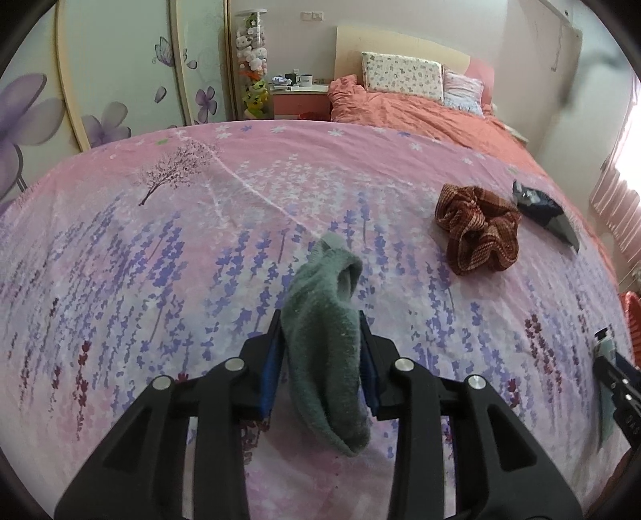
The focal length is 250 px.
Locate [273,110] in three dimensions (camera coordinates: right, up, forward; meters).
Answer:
(-0.359, 1.203, 1.676)

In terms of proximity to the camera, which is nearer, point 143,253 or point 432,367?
point 432,367

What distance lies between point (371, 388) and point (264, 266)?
4.39 inches

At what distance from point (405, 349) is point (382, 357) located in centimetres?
5.8

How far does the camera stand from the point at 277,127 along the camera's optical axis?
31.7 centimetres

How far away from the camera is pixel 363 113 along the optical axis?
42.98 inches

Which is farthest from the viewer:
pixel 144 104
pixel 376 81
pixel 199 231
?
pixel 376 81

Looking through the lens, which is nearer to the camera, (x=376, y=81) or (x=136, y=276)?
(x=136, y=276)

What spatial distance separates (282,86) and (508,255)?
1894 mm

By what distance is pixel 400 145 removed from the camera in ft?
0.961

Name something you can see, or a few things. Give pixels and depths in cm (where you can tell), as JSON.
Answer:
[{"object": "pink sheet", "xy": [168, 248], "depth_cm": 16.9}, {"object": "coral duvet", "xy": [404, 110], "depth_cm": 123.1}, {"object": "dark crumpled wrapper", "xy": [541, 206]}, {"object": "red-brown checked scrunchie", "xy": [476, 230], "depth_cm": 15.5}, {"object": "grey-green sock", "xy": [326, 352], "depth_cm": 9.1}]

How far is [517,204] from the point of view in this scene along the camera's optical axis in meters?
0.226

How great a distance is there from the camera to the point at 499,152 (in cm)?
104.3

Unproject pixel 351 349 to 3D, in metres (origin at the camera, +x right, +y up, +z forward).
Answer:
(0.012, -0.032, 0.086)

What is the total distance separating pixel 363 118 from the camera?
105.6 cm

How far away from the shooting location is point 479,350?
12.6 centimetres

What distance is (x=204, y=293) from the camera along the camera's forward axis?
0.480 feet

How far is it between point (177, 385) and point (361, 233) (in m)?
0.157
